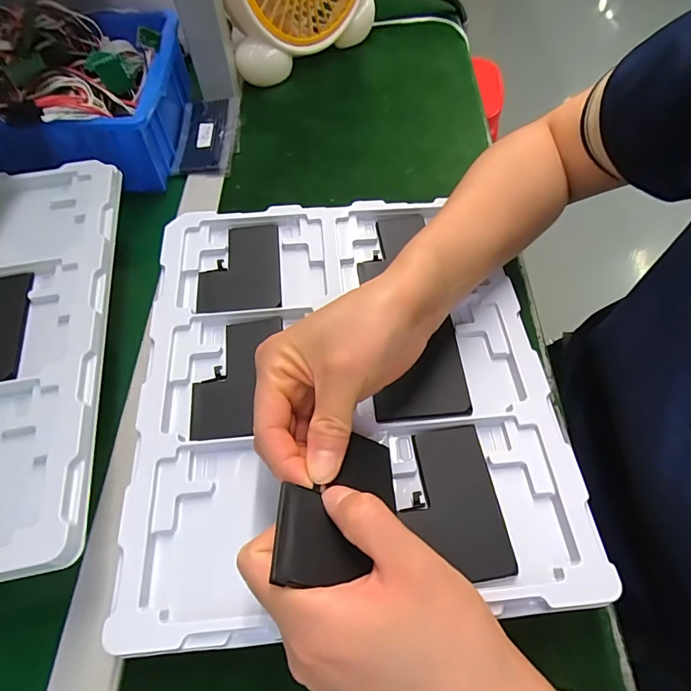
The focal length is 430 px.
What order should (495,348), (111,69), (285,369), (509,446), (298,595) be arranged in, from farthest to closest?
(111,69), (495,348), (509,446), (285,369), (298,595)

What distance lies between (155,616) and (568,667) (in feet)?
0.89

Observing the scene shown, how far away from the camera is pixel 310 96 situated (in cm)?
53.1

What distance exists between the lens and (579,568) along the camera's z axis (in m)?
0.24

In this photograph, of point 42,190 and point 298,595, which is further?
point 42,190

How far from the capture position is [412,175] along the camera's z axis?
466 mm

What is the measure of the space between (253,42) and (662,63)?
0.42m

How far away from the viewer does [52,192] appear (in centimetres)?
36.4

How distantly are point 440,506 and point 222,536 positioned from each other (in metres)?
0.13

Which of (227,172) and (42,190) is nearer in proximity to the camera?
(42,190)

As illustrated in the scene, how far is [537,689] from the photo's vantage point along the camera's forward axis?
17.0 centimetres

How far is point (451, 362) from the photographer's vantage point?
1.004 feet

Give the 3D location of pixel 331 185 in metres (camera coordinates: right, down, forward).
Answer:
(-0.015, -0.170, 0.460)

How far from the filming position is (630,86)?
27.1cm

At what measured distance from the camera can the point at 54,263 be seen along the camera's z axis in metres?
0.32

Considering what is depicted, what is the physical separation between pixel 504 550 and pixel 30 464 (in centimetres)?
28.1

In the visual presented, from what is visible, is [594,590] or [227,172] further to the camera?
[227,172]

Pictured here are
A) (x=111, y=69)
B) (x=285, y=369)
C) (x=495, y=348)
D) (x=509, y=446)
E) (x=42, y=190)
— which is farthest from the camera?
(x=111, y=69)

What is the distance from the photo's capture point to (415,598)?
168 millimetres

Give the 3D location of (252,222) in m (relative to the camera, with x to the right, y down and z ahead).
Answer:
(-0.081, -0.108, 0.380)

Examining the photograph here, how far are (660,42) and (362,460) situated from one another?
31.3cm

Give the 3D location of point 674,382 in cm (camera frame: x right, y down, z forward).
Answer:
(16.4, 1.9, 21.6)

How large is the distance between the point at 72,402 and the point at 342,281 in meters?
0.21
